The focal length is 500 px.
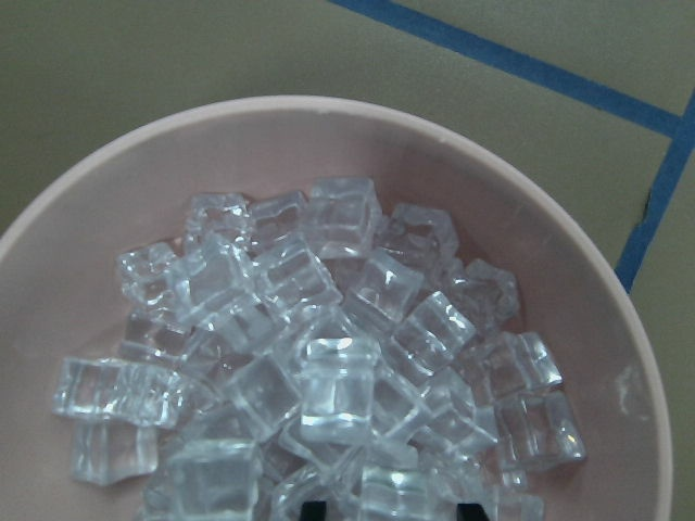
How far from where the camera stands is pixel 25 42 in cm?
23.1

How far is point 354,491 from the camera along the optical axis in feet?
0.548

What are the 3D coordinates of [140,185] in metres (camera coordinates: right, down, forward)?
(-0.063, -0.022, 0.152)

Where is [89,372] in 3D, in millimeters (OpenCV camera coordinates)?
(-92, 40, 178)

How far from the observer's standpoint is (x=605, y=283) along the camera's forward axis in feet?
0.425

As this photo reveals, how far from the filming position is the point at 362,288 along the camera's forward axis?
0.571 feet

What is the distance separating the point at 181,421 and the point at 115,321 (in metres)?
0.045

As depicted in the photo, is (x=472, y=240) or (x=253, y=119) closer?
(x=253, y=119)

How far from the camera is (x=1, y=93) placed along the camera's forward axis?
0.232 meters

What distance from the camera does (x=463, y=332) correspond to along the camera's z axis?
0.176 metres

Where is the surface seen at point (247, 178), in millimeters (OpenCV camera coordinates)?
(-35, -28, 173)

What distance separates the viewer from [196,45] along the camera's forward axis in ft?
0.746

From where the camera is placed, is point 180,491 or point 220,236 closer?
point 180,491

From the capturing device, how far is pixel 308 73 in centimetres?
22.6

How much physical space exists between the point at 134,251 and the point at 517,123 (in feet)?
0.551

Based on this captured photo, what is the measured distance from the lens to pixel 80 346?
0.181 metres

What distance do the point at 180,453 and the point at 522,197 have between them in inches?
4.87

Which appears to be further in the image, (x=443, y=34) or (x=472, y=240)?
(x=443, y=34)

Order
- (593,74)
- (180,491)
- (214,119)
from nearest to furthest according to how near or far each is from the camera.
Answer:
(214,119), (180,491), (593,74)

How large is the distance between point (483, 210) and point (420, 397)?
0.068m

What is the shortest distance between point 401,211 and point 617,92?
0.121 metres

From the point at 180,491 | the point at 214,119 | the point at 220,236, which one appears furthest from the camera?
the point at 220,236

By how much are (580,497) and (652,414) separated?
0.154 feet
